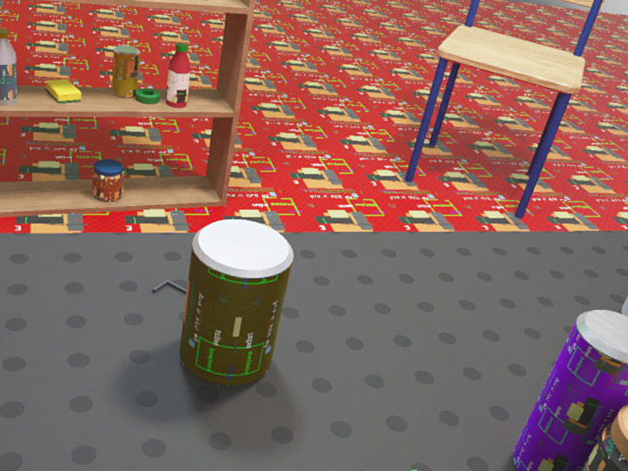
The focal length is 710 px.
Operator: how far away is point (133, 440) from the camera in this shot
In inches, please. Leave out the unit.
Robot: 19.0
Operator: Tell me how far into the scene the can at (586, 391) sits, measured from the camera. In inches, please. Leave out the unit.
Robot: 18.4
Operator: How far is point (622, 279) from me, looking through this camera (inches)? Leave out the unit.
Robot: 31.8
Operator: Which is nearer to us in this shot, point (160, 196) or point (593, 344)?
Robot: point (593, 344)
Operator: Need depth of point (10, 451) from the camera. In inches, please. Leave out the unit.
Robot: 17.9
